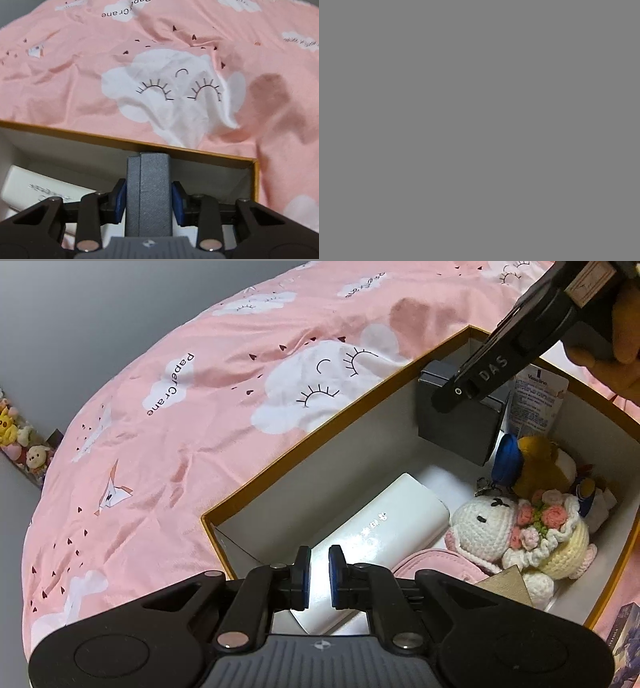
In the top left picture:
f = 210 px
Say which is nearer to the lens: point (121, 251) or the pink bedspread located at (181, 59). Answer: point (121, 251)
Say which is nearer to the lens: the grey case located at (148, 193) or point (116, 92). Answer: grey case located at (148, 193)
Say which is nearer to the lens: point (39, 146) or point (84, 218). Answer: point (84, 218)
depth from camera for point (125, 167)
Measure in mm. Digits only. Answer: 207
